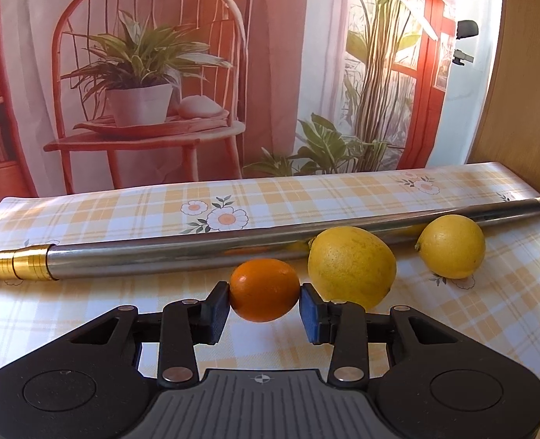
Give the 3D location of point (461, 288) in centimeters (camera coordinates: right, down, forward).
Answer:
(16.8, 6.0, 21.0)

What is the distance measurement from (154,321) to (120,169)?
59.4cm

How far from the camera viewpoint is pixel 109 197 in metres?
0.296

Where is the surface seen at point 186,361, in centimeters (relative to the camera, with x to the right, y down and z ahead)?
(-2.1, 3.6, 6.5)

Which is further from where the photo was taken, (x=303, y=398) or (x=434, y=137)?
(x=434, y=137)

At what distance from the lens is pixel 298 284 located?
0.457 feet

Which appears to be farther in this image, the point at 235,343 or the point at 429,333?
the point at 235,343

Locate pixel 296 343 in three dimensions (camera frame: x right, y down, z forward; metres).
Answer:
(0.017, 0.078, 0.173)

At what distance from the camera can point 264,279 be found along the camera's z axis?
5.17 inches

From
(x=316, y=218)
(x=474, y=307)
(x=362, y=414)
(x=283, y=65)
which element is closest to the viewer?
(x=362, y=414)

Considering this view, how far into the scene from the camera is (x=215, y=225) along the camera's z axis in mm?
263

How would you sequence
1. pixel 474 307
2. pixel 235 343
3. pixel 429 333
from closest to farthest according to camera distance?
pixel 429 333 → pixel 235 343 → pixel 474 307

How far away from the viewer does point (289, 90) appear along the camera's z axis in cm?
55.8

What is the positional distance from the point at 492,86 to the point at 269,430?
696 millimetres

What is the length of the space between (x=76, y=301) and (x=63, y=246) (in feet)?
0.146

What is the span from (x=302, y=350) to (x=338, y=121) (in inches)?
21.69

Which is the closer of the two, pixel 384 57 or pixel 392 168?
pixel 384 57

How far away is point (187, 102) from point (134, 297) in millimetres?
453

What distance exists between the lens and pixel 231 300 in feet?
0.442

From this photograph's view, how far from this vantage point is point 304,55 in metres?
0.513

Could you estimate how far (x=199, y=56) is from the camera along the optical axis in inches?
18.83

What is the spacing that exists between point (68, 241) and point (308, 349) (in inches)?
9.11

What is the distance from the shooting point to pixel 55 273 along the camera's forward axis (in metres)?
0.180
